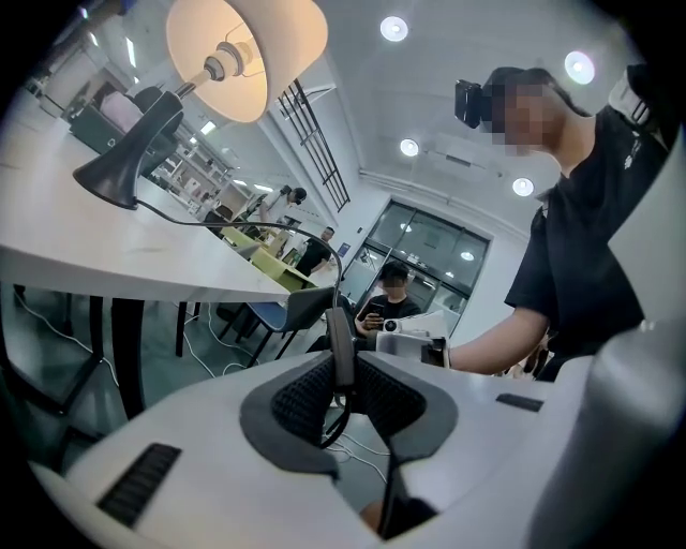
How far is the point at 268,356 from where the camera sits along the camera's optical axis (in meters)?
1.242

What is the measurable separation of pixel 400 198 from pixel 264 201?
4.481 metres

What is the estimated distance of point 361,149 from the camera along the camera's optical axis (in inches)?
174.54

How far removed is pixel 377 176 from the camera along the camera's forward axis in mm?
4801

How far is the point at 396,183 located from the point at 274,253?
4.815 metres

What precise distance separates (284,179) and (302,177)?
47.2cm

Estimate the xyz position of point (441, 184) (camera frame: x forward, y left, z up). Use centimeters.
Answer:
(403.6, -290.0, 265.7)

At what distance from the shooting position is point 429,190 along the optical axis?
163.48 inches

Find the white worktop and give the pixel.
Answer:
(95, 262)

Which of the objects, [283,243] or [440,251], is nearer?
[283,243]

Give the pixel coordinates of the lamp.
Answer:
[250,52]

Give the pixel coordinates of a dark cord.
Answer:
[259,224]

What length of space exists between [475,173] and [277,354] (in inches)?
214.33

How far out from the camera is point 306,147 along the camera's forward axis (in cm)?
305.4

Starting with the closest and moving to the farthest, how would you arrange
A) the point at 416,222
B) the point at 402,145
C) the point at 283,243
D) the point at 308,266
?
the point at 283,243, the point at 308,266, the point at 402,145, the point at 416,222

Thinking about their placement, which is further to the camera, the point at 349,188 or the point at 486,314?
the point at 349,188

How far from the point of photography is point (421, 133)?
3.044 meters

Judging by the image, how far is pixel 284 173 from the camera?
10.525 ft

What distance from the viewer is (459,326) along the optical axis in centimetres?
342.7

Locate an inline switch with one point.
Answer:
(341, 345)

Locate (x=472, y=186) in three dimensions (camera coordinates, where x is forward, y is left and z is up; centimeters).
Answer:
(341.0, -350.8, 240.9)
